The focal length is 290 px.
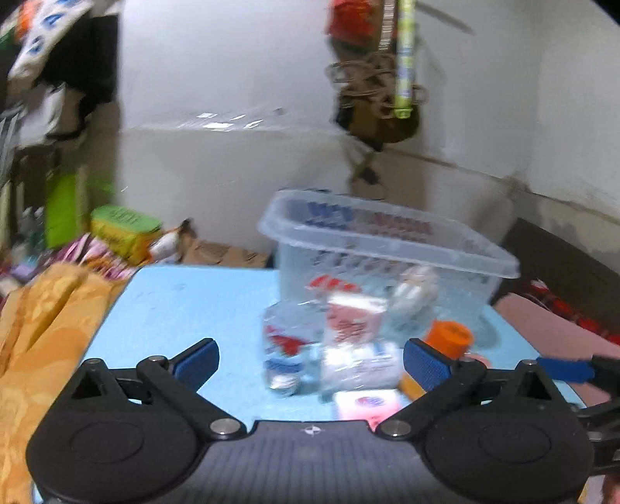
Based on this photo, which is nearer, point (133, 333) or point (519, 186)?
point (133, 333)

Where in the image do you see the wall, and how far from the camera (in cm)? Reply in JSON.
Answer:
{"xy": [297, 84], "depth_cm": 84.1}

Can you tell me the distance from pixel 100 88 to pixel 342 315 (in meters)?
1.056

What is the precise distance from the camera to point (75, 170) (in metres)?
0.715

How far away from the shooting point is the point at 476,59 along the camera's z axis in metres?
0.805

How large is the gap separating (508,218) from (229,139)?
128.1cm

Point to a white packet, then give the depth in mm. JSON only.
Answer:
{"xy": [360, 365], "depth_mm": 217}

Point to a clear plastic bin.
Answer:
(391, 248)

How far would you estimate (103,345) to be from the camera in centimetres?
22.9

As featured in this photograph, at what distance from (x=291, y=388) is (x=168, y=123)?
1009 mm

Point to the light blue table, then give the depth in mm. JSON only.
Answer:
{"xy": [186, 310], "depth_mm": 312}

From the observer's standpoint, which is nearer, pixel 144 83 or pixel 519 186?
pixel 144 83

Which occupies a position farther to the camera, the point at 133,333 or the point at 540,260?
the point at 540,260

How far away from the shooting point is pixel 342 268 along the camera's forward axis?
0.247 meters

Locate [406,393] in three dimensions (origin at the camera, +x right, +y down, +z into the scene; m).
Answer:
(0.088, 0.107, 0.234)

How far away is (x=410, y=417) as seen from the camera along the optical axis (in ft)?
0.207

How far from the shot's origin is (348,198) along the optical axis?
1.269 ft

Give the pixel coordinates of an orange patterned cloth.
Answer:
(42, 328)

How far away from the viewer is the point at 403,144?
970 mm

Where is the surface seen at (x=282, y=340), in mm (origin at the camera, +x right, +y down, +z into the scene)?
(-18, 45, 196)

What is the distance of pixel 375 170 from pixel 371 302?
852 mm

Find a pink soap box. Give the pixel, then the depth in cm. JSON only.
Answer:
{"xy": [365, 403], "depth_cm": 19.9}

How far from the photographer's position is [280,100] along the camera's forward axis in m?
0.862
